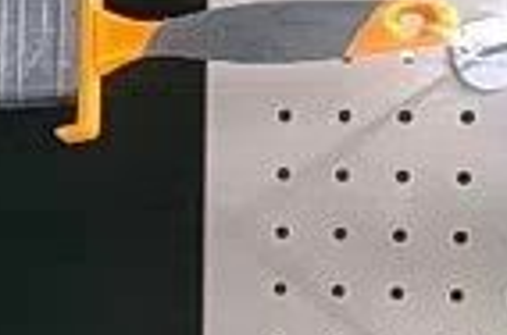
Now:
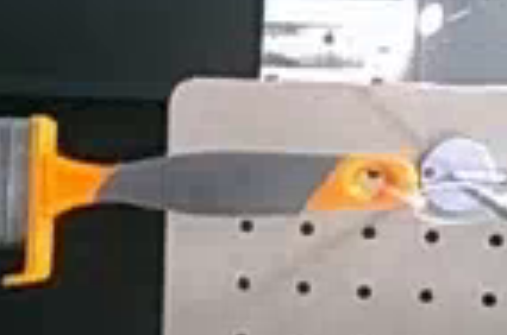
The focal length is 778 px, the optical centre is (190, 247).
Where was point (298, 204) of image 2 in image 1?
[341, 48]
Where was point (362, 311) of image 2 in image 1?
[401, 196]
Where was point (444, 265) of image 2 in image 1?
[481, 145]
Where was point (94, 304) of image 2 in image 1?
[135, 209]
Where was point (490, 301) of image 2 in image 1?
out of view
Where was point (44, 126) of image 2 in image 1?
out of view
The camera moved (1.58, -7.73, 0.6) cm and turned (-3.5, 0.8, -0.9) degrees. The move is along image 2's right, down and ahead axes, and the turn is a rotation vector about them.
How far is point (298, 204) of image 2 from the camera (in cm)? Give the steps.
Same point in image 1: (341, 48)
Lens distortion: small
Corrected for the turn = (341, 48) rotated by (3.5, -0.8, 0.9) degrees = (336, -1)
Shift in y = -1 - 204 = -205 px
Pixels from centre = -1 - 247 = -248 px
Depth = (focal length * move down - pixels from centre * move ahead) / shift = (778 * (-7.73) - (-248) * 0.6) / (-205) = (-6013.94 - (-148.8)) / (-205) = -5865.14 / (-205) = 28.6 cm
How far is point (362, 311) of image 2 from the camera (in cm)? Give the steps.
Same point in image 1: (401, 196)
Lens distortion: small
Corrected for the turn = (401, 196) rotated by (3.5, -0.8, 0.9) degrees = (392, 152)
Shift in y = 152 - 311 = -159 px
Pixels from centre = 152 - 247 = -95 px
Depth = (focal length * move down - pixels from centre * move ahead) / shift = (778 * (-7.73) - (-95) * 0.6) / (-159) = (-6013.94 - (-57)) / (-159) = -5956.94 / (-159) = 37.5 cm
